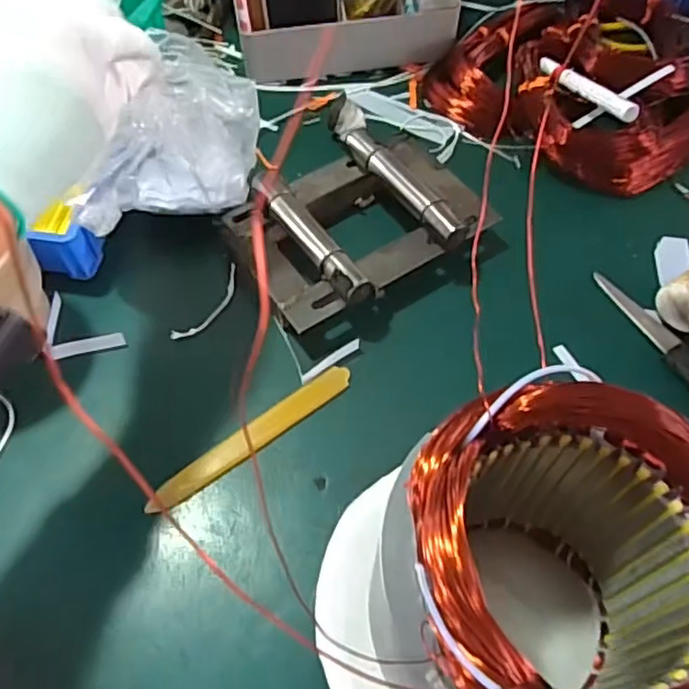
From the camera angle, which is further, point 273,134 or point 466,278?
point 273,134

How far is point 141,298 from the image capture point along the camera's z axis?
20.35 inches

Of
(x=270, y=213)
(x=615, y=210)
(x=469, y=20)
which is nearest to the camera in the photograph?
(x=270, y=213)

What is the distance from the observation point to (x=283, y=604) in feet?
1.284

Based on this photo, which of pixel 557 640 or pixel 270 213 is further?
pixel 270 213

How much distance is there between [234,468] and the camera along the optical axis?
44.3 cm

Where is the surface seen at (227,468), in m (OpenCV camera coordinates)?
(-0.081, 0.086, 0.442)

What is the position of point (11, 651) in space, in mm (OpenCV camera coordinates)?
(-199, 183, 380)

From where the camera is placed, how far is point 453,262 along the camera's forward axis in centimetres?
53.3

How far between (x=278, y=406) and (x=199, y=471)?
71mm

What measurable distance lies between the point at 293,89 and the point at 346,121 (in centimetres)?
9.9

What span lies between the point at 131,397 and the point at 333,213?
9.23 inches

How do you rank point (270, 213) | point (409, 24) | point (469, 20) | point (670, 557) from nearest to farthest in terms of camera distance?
point (670, 557), point (270, 213), point (409, 24), point (469, 20)

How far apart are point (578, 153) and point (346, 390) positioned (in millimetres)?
356

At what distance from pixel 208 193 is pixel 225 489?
22.9 centimetres

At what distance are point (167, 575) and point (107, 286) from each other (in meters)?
0.245

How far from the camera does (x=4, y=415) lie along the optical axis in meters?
0.454

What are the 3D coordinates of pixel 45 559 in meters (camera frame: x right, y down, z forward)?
(-0.192, 0.138, 0.409)

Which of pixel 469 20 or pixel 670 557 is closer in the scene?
pixel 670 557

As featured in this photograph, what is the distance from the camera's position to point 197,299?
51.4 cm

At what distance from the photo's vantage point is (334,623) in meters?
0.370

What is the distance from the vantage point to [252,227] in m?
0.528

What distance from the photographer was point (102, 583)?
1.315 ft
